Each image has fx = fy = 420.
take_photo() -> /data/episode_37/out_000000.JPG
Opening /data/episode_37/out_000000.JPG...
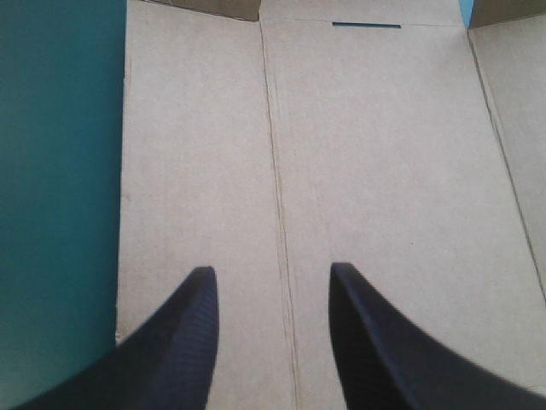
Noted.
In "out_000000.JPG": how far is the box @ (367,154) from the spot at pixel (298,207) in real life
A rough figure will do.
0.07 metres.
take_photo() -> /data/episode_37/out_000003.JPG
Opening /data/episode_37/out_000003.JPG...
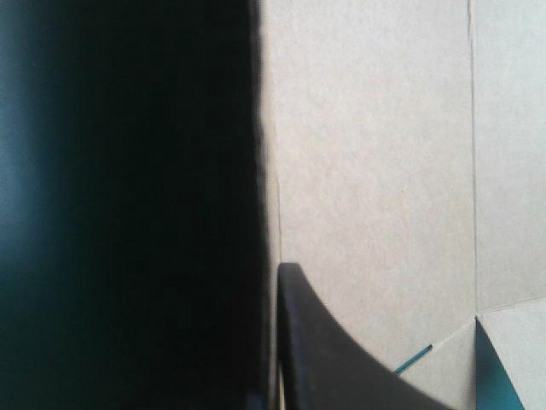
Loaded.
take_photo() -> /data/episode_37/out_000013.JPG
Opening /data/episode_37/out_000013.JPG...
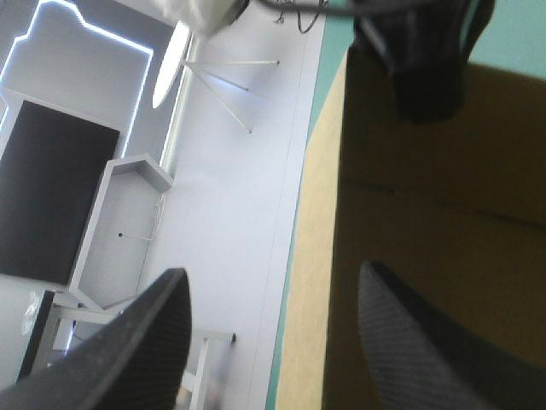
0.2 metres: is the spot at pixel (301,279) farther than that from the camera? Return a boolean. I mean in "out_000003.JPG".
False
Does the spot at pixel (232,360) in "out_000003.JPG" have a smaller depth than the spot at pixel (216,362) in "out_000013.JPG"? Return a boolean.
True
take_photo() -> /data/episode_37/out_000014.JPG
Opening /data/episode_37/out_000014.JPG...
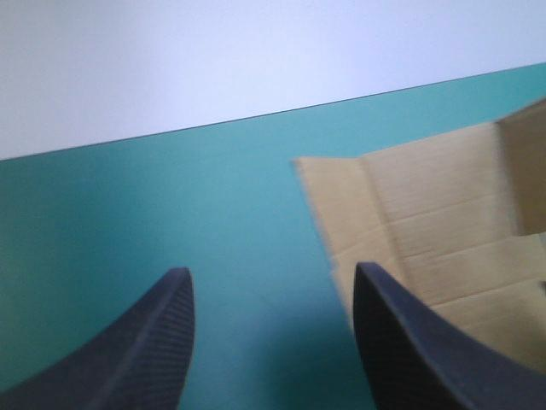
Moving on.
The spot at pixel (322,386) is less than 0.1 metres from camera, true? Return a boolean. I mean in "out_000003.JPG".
True
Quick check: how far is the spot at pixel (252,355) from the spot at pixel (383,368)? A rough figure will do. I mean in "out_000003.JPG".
0.02 metres.
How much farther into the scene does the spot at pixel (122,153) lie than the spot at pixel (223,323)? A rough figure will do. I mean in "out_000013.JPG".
2.39 metres.
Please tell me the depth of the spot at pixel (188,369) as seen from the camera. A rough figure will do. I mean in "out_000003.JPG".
0.07 metres.
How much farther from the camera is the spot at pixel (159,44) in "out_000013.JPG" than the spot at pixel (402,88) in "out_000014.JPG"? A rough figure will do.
4.99 metres.
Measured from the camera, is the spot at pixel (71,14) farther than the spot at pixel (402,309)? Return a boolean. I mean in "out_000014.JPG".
True
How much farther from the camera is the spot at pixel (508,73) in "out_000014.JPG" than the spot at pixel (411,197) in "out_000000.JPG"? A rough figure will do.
0.38 metres.
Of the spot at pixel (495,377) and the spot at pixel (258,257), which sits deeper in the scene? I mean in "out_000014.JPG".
The spot at pixel (258,257).
